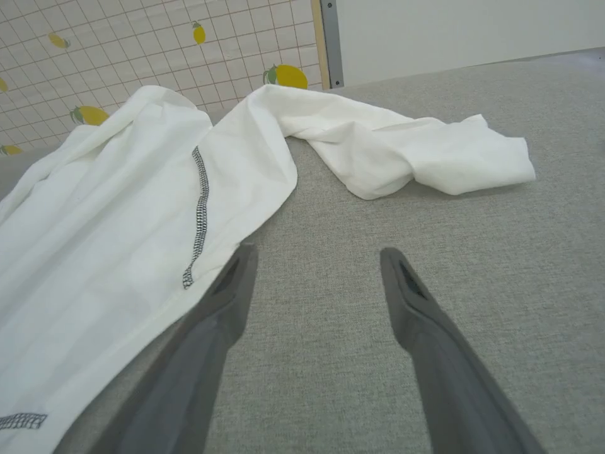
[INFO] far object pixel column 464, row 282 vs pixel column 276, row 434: pixel column 464, row 282
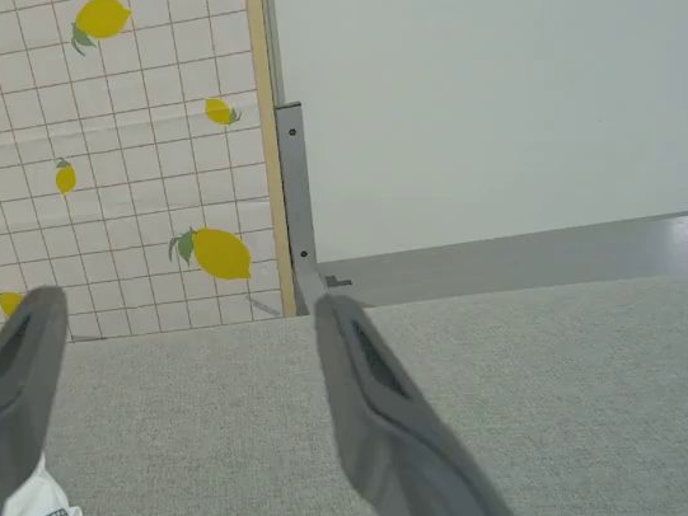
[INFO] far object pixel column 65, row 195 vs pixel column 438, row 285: pixel column 438, row 285
